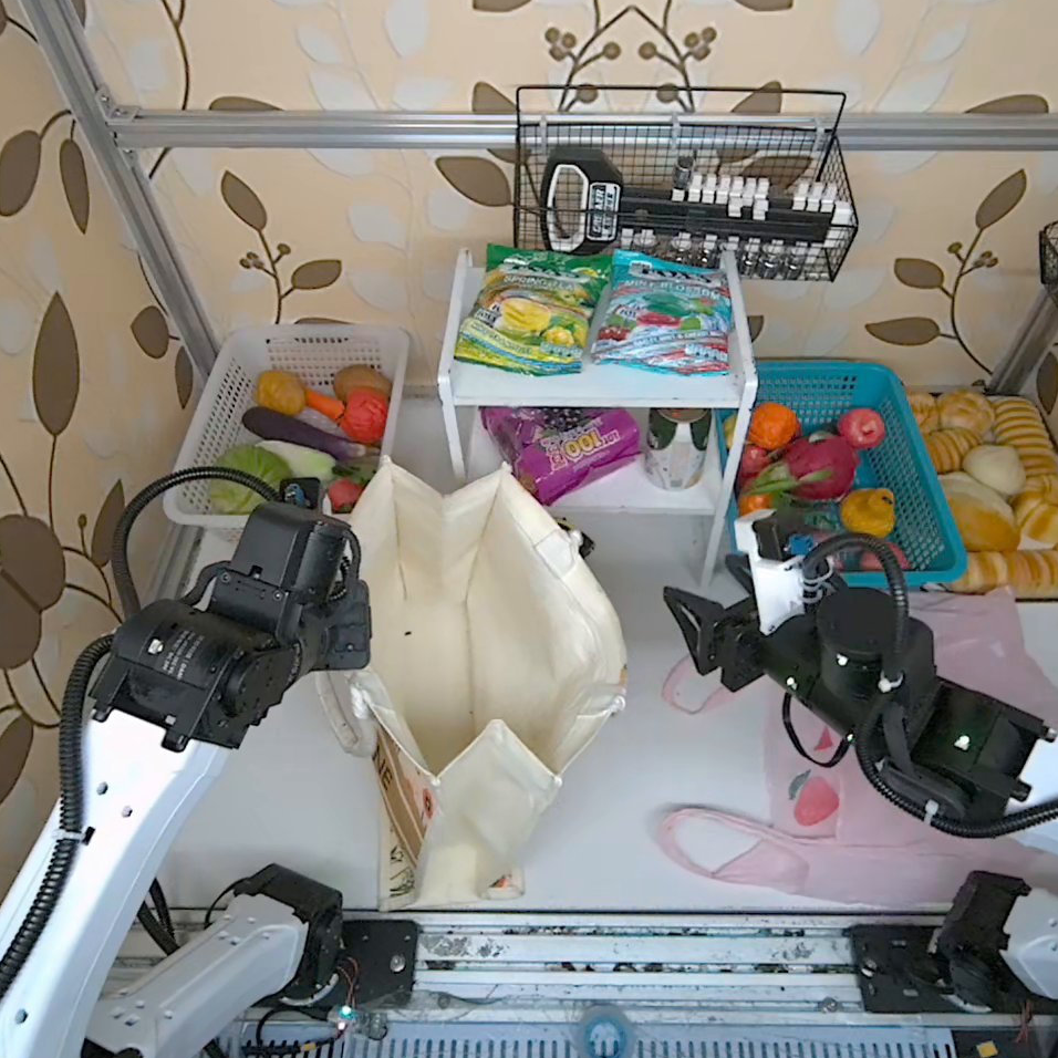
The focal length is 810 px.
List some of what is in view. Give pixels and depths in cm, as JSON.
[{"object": "pink dragon fruit", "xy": [823, 468], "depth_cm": 102.8}, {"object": "brown potato", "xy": [278, 391], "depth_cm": 114.0}, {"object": "red tomato", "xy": [365, 416], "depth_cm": 109.1}, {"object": "orange fruit", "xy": [774, 424], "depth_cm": 104.8}]
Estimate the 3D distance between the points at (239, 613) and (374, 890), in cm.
43.5
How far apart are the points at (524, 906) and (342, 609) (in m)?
0.382
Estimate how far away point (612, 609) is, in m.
0.720
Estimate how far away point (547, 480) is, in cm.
84.3
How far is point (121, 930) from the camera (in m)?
0.418
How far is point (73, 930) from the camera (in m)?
0.388
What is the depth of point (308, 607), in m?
0.528
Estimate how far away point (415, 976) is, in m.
0.750
